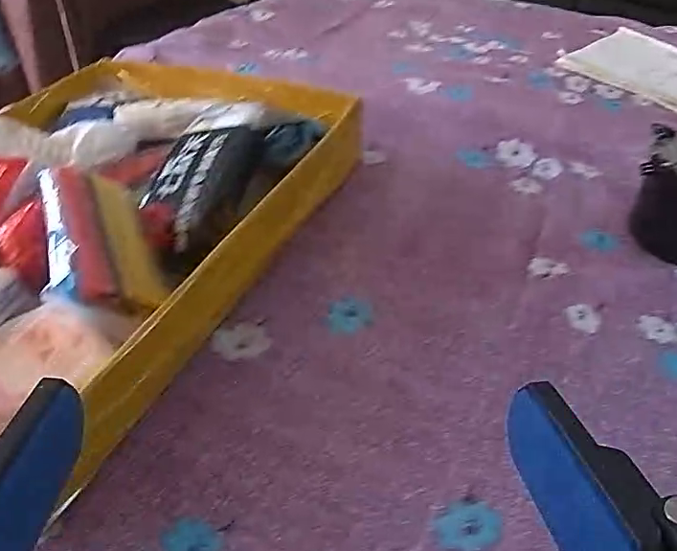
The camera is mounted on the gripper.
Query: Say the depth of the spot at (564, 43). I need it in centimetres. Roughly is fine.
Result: 60 centimetres
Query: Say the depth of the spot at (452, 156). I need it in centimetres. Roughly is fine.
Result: 39 centimetres
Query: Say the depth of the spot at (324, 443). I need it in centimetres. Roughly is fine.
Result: 22 centimetres
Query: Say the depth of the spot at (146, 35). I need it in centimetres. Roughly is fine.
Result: 140 centimetres
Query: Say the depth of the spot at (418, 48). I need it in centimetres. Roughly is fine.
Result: 57 centimetres
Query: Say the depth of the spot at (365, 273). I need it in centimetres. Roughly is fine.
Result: 30 centimetres
